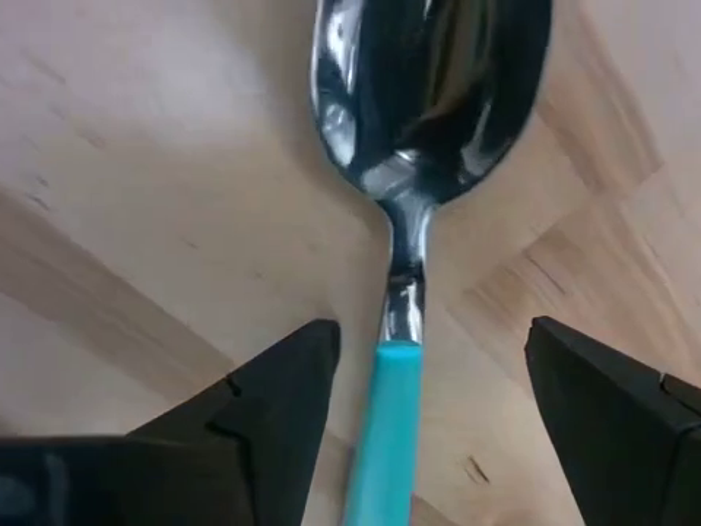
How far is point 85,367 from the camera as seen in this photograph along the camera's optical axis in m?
0.103

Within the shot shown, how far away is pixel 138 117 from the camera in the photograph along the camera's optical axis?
0.083 metres

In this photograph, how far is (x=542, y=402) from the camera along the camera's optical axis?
0.095m

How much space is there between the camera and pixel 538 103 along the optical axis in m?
0.086

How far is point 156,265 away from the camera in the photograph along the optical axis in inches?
3.73

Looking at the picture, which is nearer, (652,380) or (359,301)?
(652,380)

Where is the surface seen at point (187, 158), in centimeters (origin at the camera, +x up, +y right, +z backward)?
(1.8, -2.8, -8.6)

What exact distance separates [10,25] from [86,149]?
0.064 ft

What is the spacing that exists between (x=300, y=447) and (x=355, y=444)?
1.65 inches

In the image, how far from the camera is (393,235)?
0.090 m

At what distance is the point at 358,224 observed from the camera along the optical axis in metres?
0.094

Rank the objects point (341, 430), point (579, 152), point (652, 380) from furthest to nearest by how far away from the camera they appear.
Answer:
point (341, 430) → point (579, 152) → point (652, 380)

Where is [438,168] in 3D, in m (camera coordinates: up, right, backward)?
(0.017, 0.016, -0.083)

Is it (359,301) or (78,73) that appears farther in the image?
(359,301)

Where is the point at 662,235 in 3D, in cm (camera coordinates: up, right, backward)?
(0.6, 7.0, -10.0)

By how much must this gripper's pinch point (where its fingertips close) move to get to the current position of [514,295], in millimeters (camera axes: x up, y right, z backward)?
(11, 16, 3)

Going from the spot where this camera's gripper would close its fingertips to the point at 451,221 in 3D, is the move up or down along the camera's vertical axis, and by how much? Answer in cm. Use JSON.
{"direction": "up", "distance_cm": 2.7}

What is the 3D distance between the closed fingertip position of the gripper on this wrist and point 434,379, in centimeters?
1.1

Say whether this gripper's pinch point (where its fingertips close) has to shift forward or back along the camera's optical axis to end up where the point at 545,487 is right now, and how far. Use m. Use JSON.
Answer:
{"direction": "forward", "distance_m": 0.027}

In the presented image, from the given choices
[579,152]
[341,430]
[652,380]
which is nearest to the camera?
[652,380]

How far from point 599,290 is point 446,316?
0.037 meters

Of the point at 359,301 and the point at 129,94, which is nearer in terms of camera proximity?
the point at 129,94

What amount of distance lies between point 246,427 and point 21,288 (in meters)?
0.061

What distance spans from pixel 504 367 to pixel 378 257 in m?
0.044

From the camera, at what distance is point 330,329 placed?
0.330 feet

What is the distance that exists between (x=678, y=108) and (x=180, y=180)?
96mm

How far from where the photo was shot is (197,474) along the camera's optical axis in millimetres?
47
